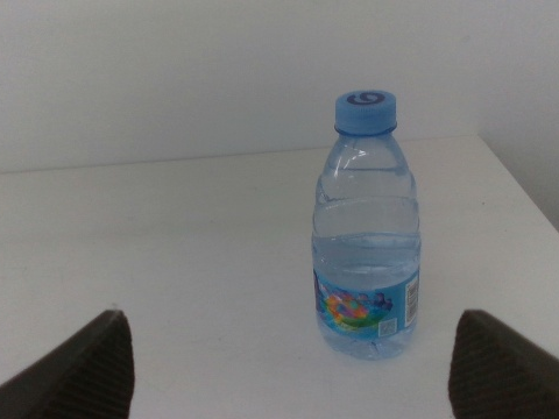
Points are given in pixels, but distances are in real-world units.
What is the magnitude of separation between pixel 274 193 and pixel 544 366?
45.7cm

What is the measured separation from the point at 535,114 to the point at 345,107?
1.463 ft

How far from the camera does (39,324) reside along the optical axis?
0.393 m

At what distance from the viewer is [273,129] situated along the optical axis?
2.069ft

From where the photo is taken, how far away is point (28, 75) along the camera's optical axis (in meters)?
0.596

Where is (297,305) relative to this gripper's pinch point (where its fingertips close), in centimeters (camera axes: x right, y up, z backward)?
(1.0, -4.0, -27.1)

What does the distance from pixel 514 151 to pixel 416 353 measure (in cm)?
39.2

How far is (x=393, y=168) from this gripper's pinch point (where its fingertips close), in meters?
0.173

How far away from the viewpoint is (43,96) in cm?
60.9

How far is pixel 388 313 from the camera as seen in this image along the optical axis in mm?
309

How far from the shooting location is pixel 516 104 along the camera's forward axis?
2.002 feet

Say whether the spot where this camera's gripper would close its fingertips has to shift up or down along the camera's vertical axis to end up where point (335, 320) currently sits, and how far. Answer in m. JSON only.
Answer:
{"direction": "down", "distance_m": 0.035}

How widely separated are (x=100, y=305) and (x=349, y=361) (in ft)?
0.643

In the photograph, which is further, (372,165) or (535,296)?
(535,296)

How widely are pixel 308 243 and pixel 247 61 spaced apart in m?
0.241

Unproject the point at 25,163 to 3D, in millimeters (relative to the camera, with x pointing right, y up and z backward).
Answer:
(-319, 58, -655)

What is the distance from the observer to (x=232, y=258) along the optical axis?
447mm

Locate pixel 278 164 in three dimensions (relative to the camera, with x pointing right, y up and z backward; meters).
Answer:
(-0.001, 0.051, -0.602)

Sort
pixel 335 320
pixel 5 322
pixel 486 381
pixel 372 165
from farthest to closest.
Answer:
pixel 5 322 > pixel 335 320 > pixel 372 165 > pixel 486 381

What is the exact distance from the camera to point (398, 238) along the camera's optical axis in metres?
0.290

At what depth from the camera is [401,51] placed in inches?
22.86

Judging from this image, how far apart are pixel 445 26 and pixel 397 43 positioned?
51mm

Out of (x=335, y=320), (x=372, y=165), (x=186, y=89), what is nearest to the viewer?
(x=372, y=165)

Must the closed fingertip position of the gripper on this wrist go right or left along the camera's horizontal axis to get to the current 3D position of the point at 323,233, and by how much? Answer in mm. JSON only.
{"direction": "right", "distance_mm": 21}

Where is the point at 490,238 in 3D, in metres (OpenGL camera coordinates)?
(0.175, -0.024, -0.443)

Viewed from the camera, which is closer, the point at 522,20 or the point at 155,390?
the point at 155,390

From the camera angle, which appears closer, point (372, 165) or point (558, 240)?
point (372, 165)
